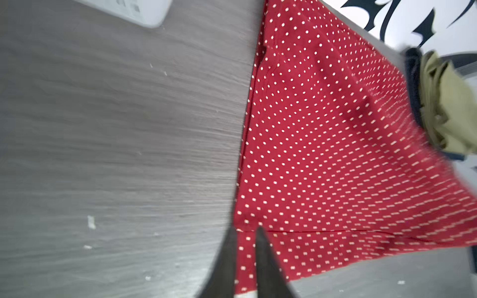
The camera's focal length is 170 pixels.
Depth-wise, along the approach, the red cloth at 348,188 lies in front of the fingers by 14 centimetres.
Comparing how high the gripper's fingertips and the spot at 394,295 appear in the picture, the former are higher.
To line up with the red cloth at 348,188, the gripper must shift right.
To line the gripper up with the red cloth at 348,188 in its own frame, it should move 17 centimetres right and 9 centimetres down.
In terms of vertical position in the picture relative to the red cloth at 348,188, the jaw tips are further down.
